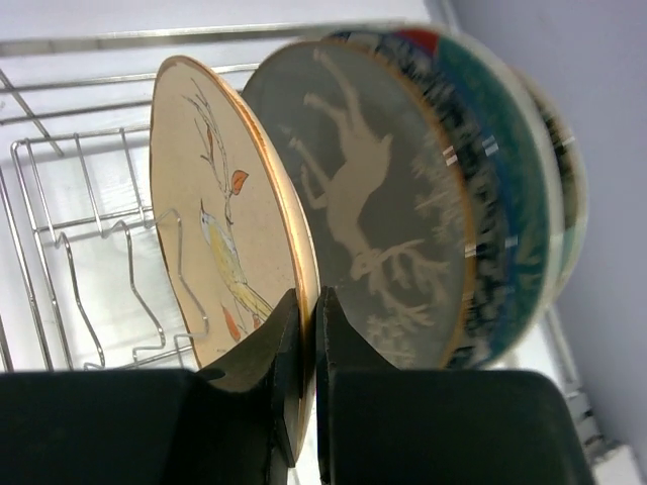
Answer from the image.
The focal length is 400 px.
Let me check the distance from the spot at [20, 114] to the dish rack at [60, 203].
2.9 inches.
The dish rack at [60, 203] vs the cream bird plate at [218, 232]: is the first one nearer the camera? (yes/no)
No.
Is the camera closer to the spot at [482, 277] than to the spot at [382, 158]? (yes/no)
Yes.
